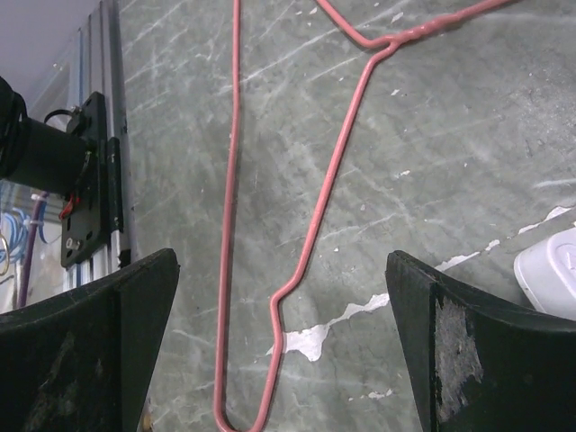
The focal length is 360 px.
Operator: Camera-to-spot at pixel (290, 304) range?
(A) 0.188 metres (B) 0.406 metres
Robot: (A)
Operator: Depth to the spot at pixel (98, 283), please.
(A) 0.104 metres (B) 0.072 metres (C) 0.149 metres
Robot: (A)
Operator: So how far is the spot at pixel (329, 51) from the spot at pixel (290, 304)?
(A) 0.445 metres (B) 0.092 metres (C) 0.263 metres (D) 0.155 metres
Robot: (D)
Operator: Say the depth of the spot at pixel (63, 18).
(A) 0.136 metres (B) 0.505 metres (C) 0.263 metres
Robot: (B)
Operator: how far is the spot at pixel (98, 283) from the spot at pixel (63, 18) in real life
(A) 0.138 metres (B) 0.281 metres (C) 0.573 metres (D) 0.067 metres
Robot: (C)
